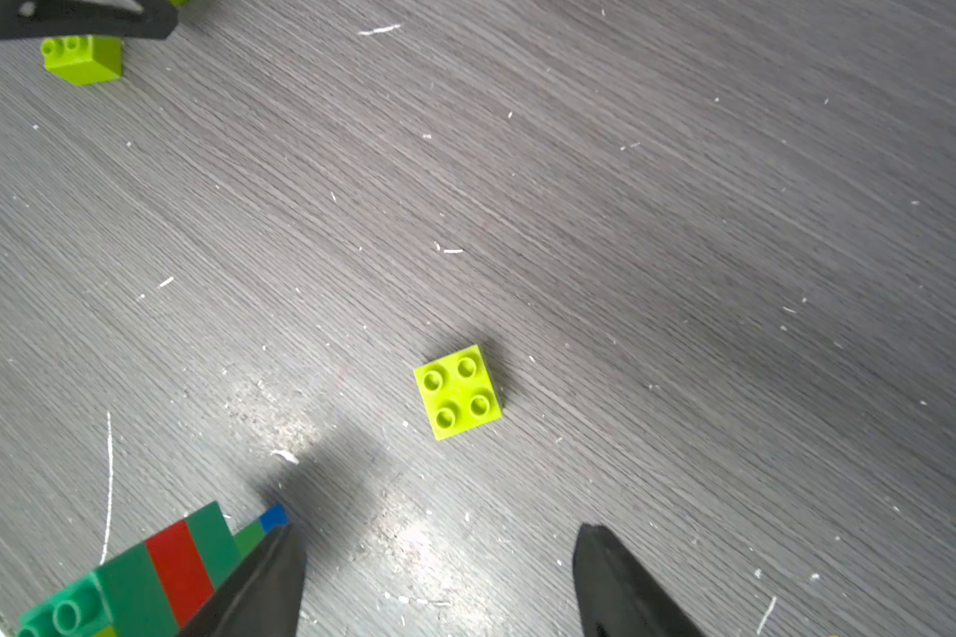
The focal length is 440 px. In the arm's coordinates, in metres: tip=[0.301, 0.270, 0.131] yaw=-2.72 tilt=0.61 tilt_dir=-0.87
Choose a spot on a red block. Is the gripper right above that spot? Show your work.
Red block: at (174, 552)
Spot straight below the gripper: (499, 440)
Gap right in the image ~ -0.111 m
Gap up in the image ~ -0.029 m
Image right, in the arm's axes = (cos(yaw), sin(yaw)) = (cos(-2.72), sin(-2.72)) = (-0.912, -0.409)
Image up, in the arm's axes = (-sin(yaw), cos(yaw)) = (0.409, -0.912)
Move = gap right * image right + gap up * image up = -0.111 * (-0.912, -0.409) + (-0.029) * (0.409, -0.912) = (0.089, 0.072) m
Target = tip + move = (0.301, 0.270) + (0.089, 0.072) = (0.390, 0.342) m
Distance to move = sqrt(0.089**2 + 0.072**2) = 0.114 m
Lined up (within 0.02 m)? 0.114 >= 0.02, so no
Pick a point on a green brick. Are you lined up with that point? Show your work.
Green brick: at (454, 385)
Spot straight below the gripper: (499, 440)
Gap right in the image ~ -0.018 m
Gap up in the image ~ 0.025 m
Image right, in the arm's axes = (cos(yaw), sin(yaw)) = (cos(-2.72), sin(-2.72)) = (-0.912, -0.409)
Image up, in the arm's axes = (-sin(yaw), cos(yaw)) = (0.409, -0.912)
Move = gap right * image right + gap up * image up = -0.018 * (-0.912, -0.409) + 0.025 * (0.409, -0.912) = (0.027, -0.015) m
Target = tip + move = (0.301, 0.270) + (0.027, -0.015) = (0.328, 0.255) m
Distance to move = sqrt(0.027**2 + (-0.015)**2) = 0.031 m
Lined up (within 0.02 m)? 0.031 >= 0.02, so no
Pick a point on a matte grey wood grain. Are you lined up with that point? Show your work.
Matte grey wood grain: at (754, 168)
Spot straight below the gripper: (499, 440)
Gap right in the image ~ 0.115 m
Gap up in the image ~ 0.116 m
Image right, in the arm's axes = (cos(yaw), sin(yaw)) = (cos(-2.72), sin(-2.72)) = (-0.912, -0.409)
Image up, in the arm's axes = (-sin(yaw), cos(yaw)) = (0.409, -0.912)
Move = gap right * image right + gap up * image up = 0.115 * (-0.912, -0.409) + 0.116 * (0.409, -0.912) = (-0.057, -0.153) m
Target = tip + move = (0.301, 0.270) + (-0.057, -0.153) = (0.244, 0.117) m
Distance to move = sqrt((-0.057)**2 + (-0.153)**2) = 0.163 m
Lined up (within 0.02 m)? 0.163 >= 0.02, so no
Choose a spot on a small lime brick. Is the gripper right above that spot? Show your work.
Small lime brick: at (85, 58)
Spot straight below the gripper: (499, 440)
Gap right in the image ~ -0.227 m
Gap up in the image ~ 0.188 m
Image right, in the arm's axes = (cos(yaw), sin(yaw)) = (cos(-2.72), sin(-2.72)) = (-0.912, -0.409)
Image up, in the arm's axes = (-sin(yaw), cos(yaw)) = (0.409, -0.912)
Move = gap right * image right + gap up * image up = -0.227 * (-0.912, -0.409) + 0.188 * (0.409, -0.912) = (0.284, -0.079) m
Target = tip + move = (0.301, 0.270) + (0.284, -0.079) = (0.585, 0.191) m
Distance to move = sqrt(0.284**2 + (-0.079)**2) = 0.295 m
Lined up (within 0.02 m)? 0.295 >= 0.02, so no
